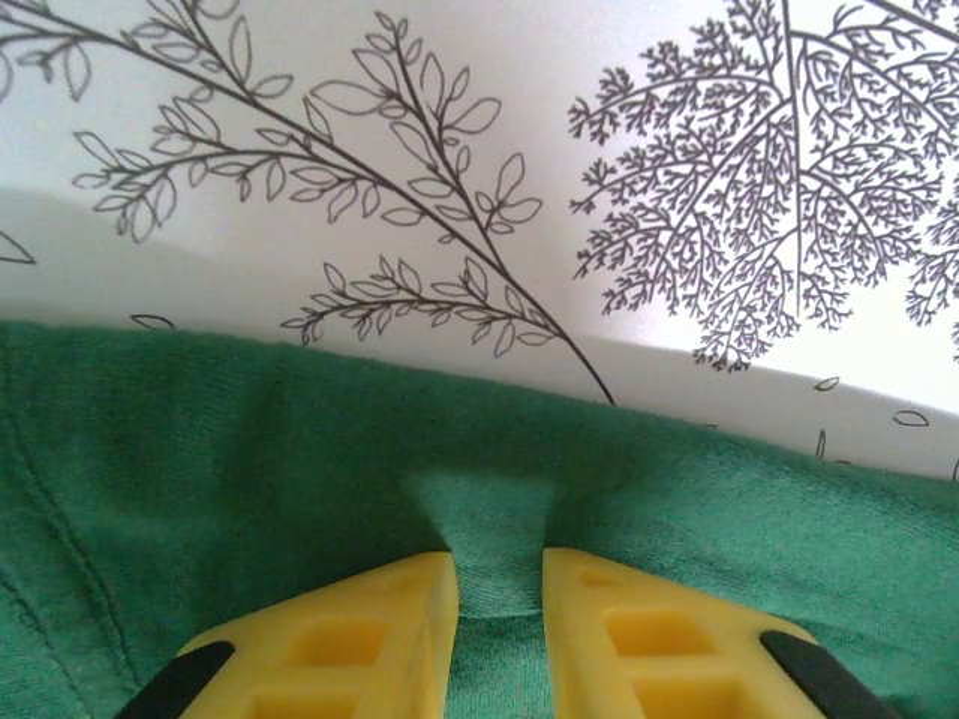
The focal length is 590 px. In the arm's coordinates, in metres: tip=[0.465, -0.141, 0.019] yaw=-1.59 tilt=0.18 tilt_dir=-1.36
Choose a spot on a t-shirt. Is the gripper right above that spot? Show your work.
T-shirt: pixel (182, 451)
Spot straight below the gripper: (495, 573)
Gap right in the image ≈ -0.040 m
Gap up in the image ≈ 0.030 m
Image right, in the arm's axes = (cos(yaw), sin(yaw)) = (cos(-1.59), sin(-1.59)) = (-0.019, -1.000)
Image up, in the arm's axes = (-sin(yaw), cos(yaw)) = (1.000, -0.019)
Move = gap right × image right + gap up × image up = -0.040 × (-0.019, -1.000) + 0.030 × (1.000, -0.019) = (0.031, 0.039) m
Goal = tip + move = (0.465, -0.141) + (0.031, 0.039) = (0.496, -0.102) m
Distance to move = √(0.031² + 0.039²) = 0.050 m
Lined up (within 0.02 m)? 0.050 ≥ 0.02, so no
